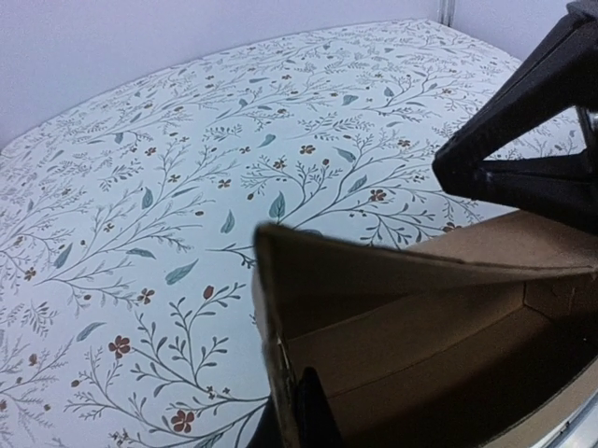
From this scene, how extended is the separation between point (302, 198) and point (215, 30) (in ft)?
1.651

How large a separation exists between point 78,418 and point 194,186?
23.8 cm

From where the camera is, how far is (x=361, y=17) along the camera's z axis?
0.652 meters

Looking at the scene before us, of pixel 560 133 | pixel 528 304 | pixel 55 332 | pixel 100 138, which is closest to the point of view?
pixel 528 304

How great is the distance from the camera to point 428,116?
13.99 inches

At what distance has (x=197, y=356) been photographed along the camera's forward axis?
0.637ft

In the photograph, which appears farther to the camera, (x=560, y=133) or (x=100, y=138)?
(x=100, y=138)

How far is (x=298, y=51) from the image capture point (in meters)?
0.542

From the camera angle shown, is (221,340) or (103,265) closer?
(221,340)

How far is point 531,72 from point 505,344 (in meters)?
0.188

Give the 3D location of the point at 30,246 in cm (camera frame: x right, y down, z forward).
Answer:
(-30.8, 3.2, 28.0)

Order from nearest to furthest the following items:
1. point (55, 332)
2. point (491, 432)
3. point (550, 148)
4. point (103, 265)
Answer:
point (491, 432), point (55, 332), point (103, 265), point (550, 148)

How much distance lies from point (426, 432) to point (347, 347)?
0.074m

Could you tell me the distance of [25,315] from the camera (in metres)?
0.220

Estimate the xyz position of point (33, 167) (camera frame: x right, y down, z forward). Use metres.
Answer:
(-0.438, -0.086, 0.401)

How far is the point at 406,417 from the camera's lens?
0.156 metres

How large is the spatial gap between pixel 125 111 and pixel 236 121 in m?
0.236

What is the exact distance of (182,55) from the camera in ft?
1.905

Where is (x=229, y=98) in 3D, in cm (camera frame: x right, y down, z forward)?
(-9.7, -17.6, 43.4)

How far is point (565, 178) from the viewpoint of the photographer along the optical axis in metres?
0.079

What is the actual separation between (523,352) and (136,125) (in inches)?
20.65

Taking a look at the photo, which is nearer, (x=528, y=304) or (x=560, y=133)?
(x=528, y=304)

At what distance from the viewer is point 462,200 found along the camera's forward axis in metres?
0.261
